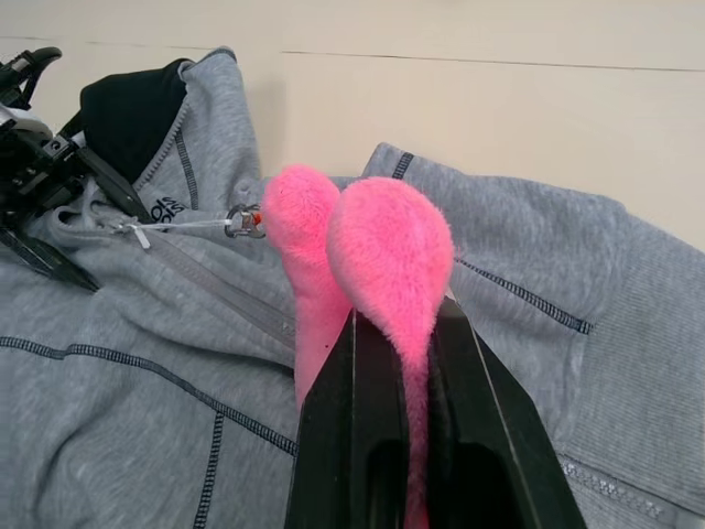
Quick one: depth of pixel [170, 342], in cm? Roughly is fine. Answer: Approx. 22cm
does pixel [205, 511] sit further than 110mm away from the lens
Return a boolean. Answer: True
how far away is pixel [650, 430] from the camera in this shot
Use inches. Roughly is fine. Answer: Approx. 6in
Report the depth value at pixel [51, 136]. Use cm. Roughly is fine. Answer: Approx. 27cm
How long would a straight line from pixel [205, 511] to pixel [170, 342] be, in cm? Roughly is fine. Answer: Approx. 8cm
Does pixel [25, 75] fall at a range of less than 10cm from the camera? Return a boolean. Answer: False
